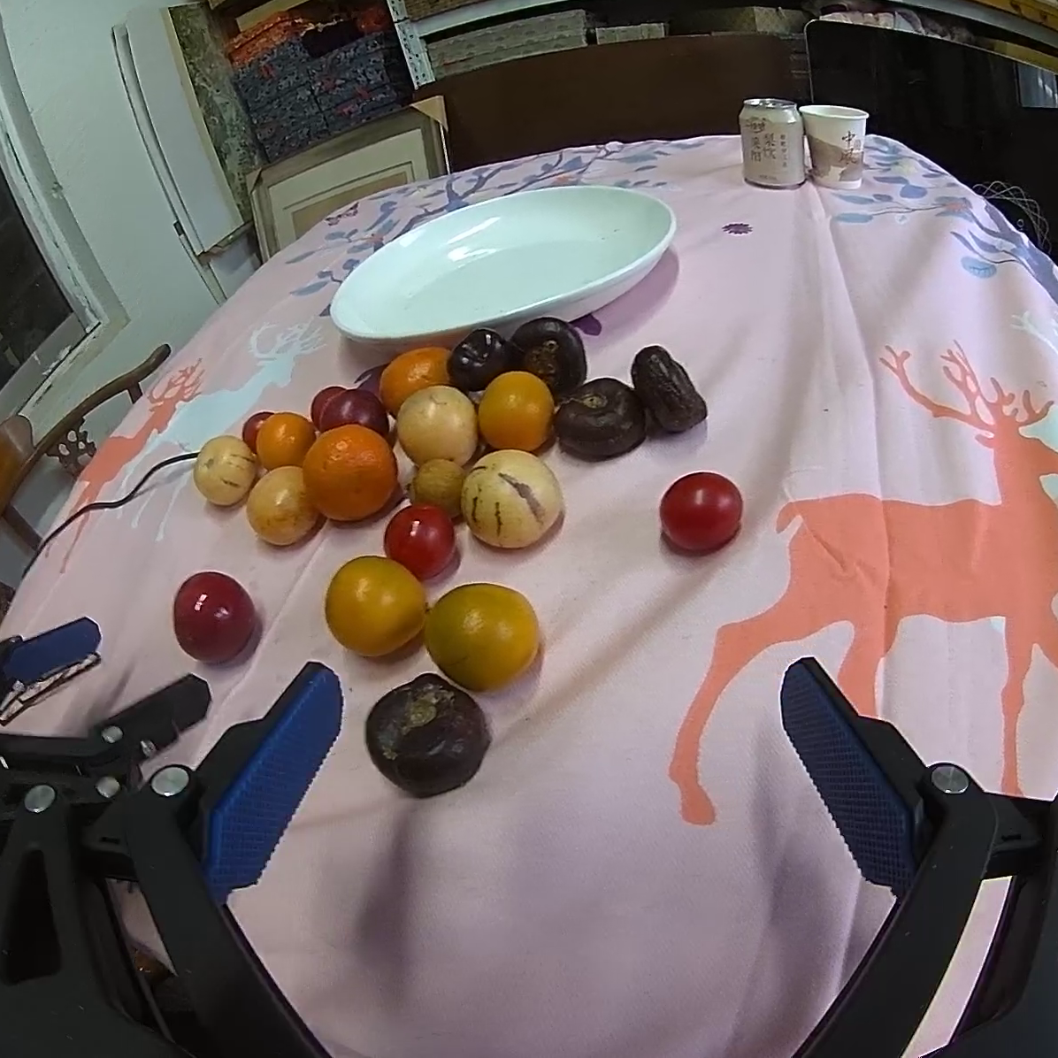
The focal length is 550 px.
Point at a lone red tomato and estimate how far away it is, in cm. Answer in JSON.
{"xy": [701, 511], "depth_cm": 19.2}
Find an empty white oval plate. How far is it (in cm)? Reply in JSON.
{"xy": [508, 262], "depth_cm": 40.0}
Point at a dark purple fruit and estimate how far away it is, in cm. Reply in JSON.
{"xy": [425, 733], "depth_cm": 15.6}
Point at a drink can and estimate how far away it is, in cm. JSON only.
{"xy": [772, 143], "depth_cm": 40.9}
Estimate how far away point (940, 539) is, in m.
0.179
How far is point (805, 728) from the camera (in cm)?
9.7
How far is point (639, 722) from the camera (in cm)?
16.1
